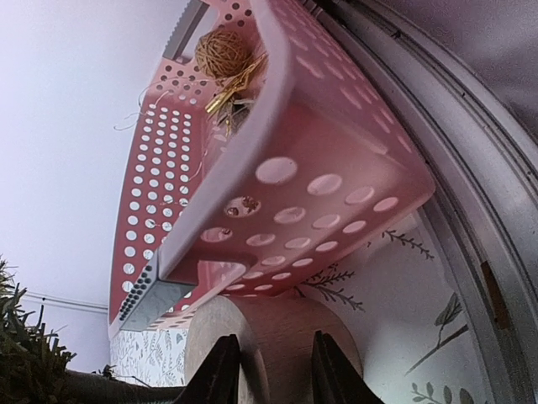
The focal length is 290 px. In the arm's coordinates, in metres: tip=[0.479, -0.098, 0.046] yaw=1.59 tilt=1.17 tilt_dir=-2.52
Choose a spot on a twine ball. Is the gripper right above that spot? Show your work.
Twine ball: pixel (221, 52)
Where the gripper would land: (274, 347)
Error right in the image ~ -0.082 m
Error up in the image ~ 0.250 m
Image right, in the arm's axes = (cos(yaw), sin(yaw)) = (cos(1.59), sin(1.59)) = (-0.019, 1.000)
Image up, in the arm's axes = (-sin(yaw), cos(yaw)) = (-1.000, -0.019)
Move = error right * image right + error up * image up = -0.082 * (-0.019, 1.000) + 0.250 * (-1.000, -0.019) = (-0.248, -0.087) m
New position = tip + move = (0.479, -0.098) + (-0.248, -0.087) = (0.231, -0.185) m
Distance to move = sqrt((-0.248)**2 + (-0.087)**2) = 0.263 m
Lined up (within 0.02 m)? 0.263 >= 0.02, so no
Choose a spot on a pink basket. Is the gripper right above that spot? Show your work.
Pink basket: pixel (331, 167)
Where the gripper would land: (274, 347)
Error right in the image ~ 0.048 m
Error up in the image ~ 0.043 m
Image right, in the arm's axes = (cos(yaw), sin(yaw)) = (cos(1.59), sin(1.59)) = (-0.019, 1.000)
Image up, in the arm's axes = (-sin(yaw), cos(yaw)) = (-1.000, -0.019)
Move = error right * image right + error up * image up = 0.048 * (-0.019, 1.000) + 0.043 * (-1.000, -0.019) = (-0.044, 0.047) m
New position = tip + move = (0.479, -0.098) + (-0.044, 0.047) = (0.435, -0.051) m
Distance to move = sqrt((-0.044)**2 + 0.047**2) = 0.064 m
Lined up (within 0.02 m)? 0.064 >= 0.02, so no
